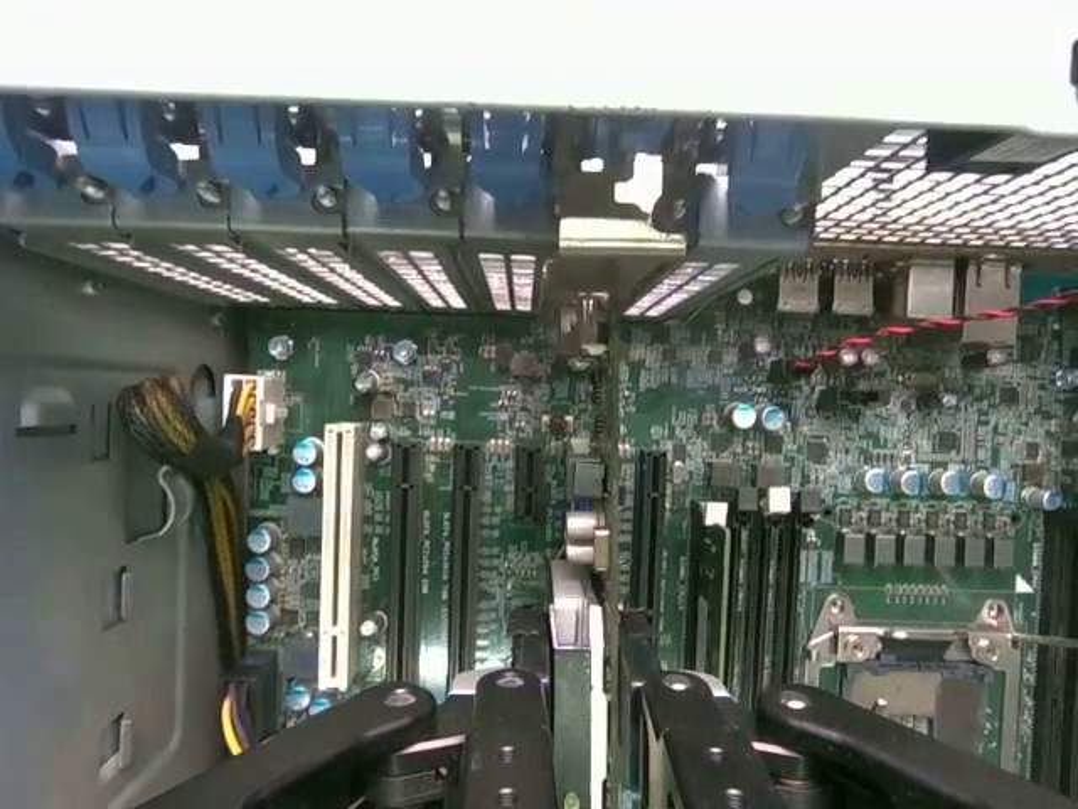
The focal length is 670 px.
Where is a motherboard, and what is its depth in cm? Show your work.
Location: (829, 526)
Endpoints: (248, 484), (1043, 536)
Size in the image = √((1043 - 248)² + (536 - 484)²) = 797 px
Physical size ≈ 27.1 cm
Depth = focal length · physical size / size in the image = 670 · 27.1 / 797 = 22.8 cm
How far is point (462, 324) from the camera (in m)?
0.221
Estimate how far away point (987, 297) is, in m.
0.195
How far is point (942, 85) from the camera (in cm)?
7.5
